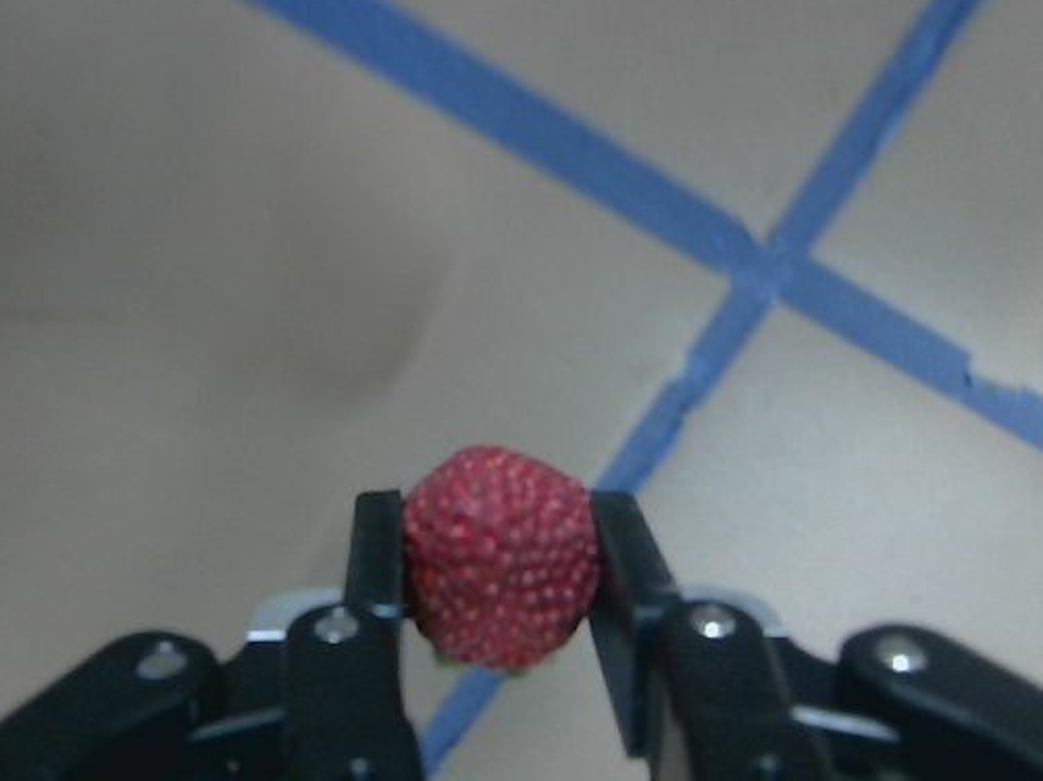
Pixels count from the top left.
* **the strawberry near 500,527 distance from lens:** 13 centimetres.
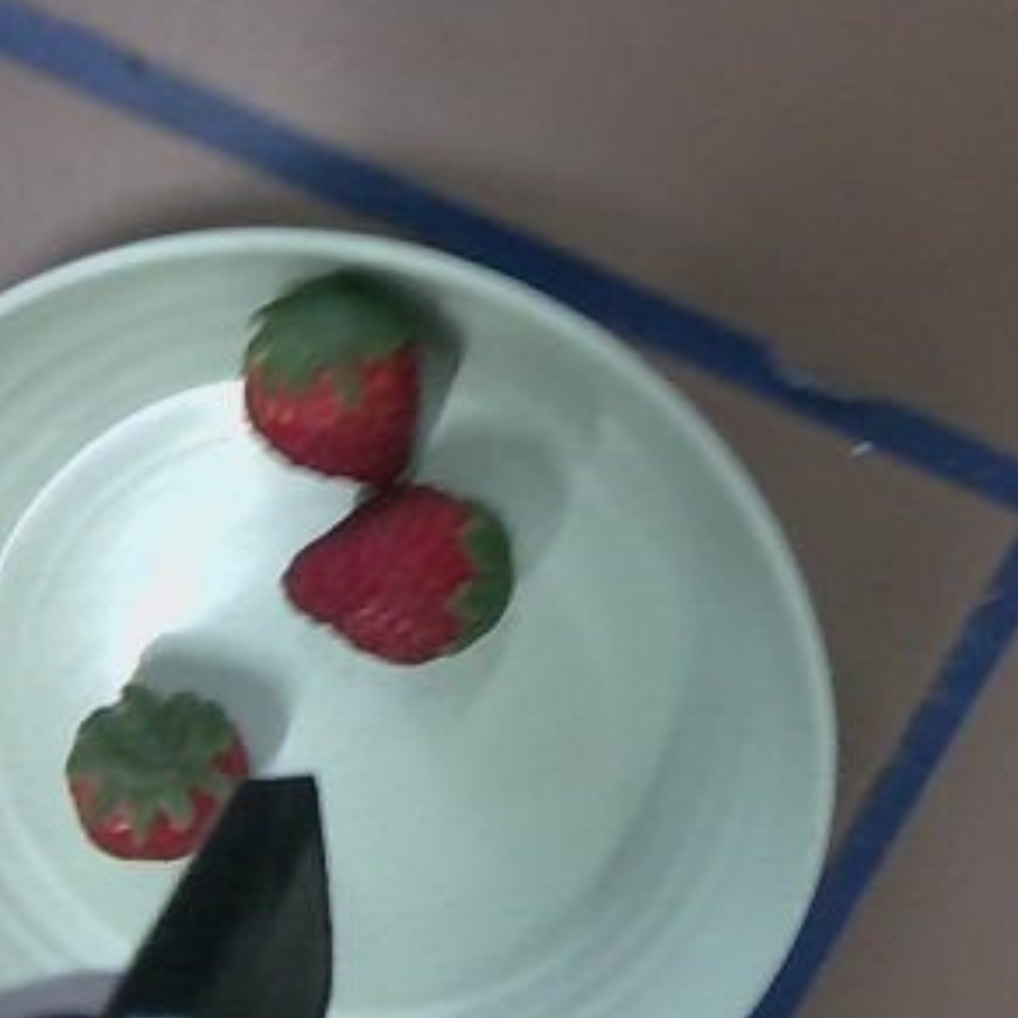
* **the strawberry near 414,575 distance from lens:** 28 centimetres.
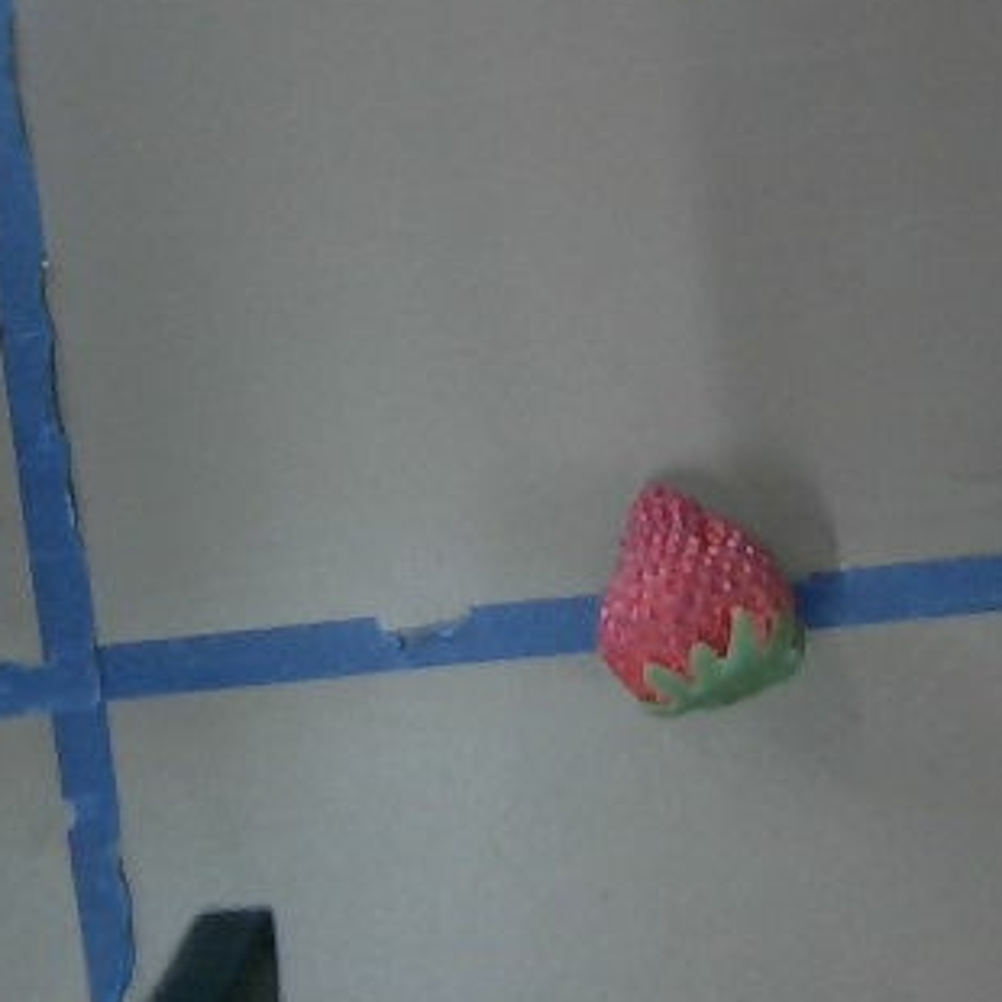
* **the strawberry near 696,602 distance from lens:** 23 centimetres.
